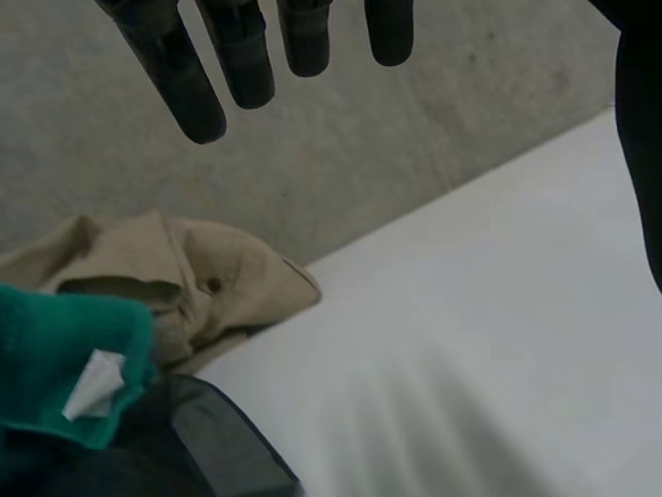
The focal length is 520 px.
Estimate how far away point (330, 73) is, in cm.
66.4
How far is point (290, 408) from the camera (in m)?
0.380
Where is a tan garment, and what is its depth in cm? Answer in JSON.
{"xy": [186, 285], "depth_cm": 49.0}
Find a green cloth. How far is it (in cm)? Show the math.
Location: (39, 338)
Edges: (56, 434), (72, 295)
Size in the image = √((72 - 56)² + (434 - 295)²) = 140 px
Real size ≈ 9.2 cm
Depth = focal length · real size / size in the image = 520 · 9.2 / 140 = 34.2 cm
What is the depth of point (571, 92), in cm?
74.8
